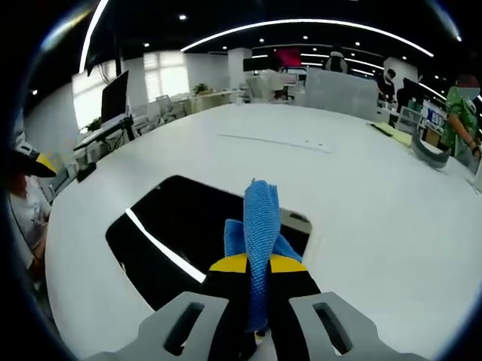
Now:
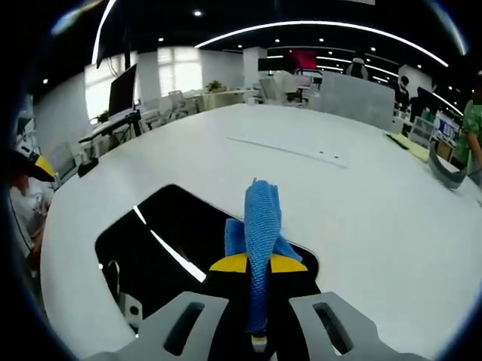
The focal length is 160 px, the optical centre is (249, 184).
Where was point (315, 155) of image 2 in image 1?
[302, 144]
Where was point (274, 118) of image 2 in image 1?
[262, 116]
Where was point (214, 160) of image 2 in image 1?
[210, 155]
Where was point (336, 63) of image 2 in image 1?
[321, 59]
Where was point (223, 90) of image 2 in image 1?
[209, 92]
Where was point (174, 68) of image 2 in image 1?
[160, 73]
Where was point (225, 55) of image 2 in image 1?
[210, 57]
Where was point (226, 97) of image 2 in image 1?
[213, 99]
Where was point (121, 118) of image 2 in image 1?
[115, 124]
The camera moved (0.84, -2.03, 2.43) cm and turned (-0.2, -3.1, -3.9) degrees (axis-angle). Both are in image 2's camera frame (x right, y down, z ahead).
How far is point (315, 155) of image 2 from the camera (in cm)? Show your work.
Same point in image 1: (302, 144)
Lens distortion: too large to triangulate
Depth by eye ≈ 29.8 cm
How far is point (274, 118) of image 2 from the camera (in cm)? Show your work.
Same point in image 1: (262, 116)
Lens distortion: too large to triangulate
Depth by eye ≈ 56.2 cm
